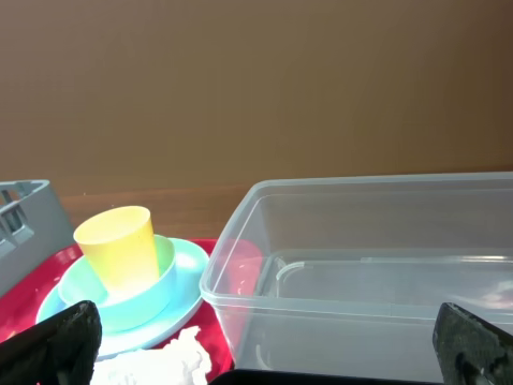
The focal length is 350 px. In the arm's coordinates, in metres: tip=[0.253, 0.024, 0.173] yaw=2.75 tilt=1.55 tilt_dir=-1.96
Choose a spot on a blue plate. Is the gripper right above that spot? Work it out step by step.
Blue plate: at (147, 335)
Where the gripper would land: below the image
Gap right in the image ~ -0.135 m
Gap up in the image ~ 0.164 m
Image right, in the arm's axes = (cos(yaw), sin(yaw)) = (cos(2.75), sin(2.75)) = (-0.924, 0.382)
Image up, in the arm's axes = (-sin(yaw), cos(yaw)) = (-0.382, -0.924)
Move = gap right * image right + gap up * image up = -0.135 * (-0.924, 0.382) + 0.164 * (-0.382, -0.924) = (0.062, -0.203) m
Target = tip + move = (0.253, 0.024) + (0.062, -0.203) = (0.315, -0.179) m
Length of the move = sqrt(0.062**2 + (-0.203)**2) = 0.212 m
Lined up (within 0.02 m)? 0.212 >= 0.02, so no
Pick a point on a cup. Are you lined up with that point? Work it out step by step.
Cup: at (114, 236)
Where the gripper would land: below the image
Gap right in the image ~ -0.172 m
Gap up in the image ~ 0.230 m
Image right, in the arm's axes = (cos(yaw), sin(yaw)) = (cos(2.75), sin(2.75)) = (-0.924, 0.382)
Image up, in the arm's axes = (-sin(yaw), cos(yaw)) = (-0.382, -0.924)
Move = gap right * image right + gap up * image up = -0.172 * (-0.924, 0.382) + 0.230 * (-0.382, -0.924) = (0.071, -0.278) m
Target = tip + move = (0.253, 0.024) + (0.071, -0.278) = (0.324, -0.254) m
Length of the move = sqrt(0.071**2 + (-0.278)**2) = 0.287 m
Lined up (within 0.02 m)? 0.287 >= 0.02, so no
